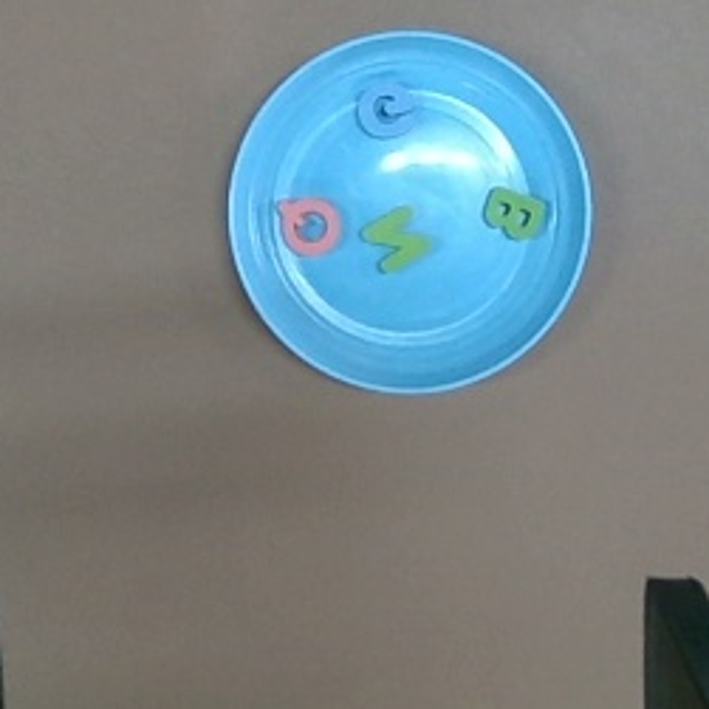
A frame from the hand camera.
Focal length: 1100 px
Operator: From this photo, how wide is the blue plate, in inches?
Robot: About 7.8 in across.
